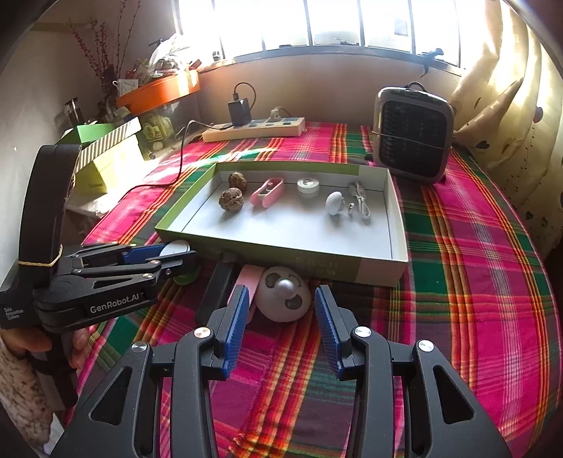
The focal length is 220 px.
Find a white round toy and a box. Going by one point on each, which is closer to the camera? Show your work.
White round toy: pixel (282, 296), depth ≈ 15.4 cm
Box: pixel (294, 234), depth ≈ 22.3 cm
Comparison: 15.4 < 22.3
Answer: white round toy
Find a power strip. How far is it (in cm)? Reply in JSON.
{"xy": [288, 126], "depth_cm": 42.5}
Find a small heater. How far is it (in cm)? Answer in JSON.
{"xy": [413, 123], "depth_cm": 21.5}
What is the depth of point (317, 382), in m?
0.123
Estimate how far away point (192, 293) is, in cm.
18.7
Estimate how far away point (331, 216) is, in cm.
23.4
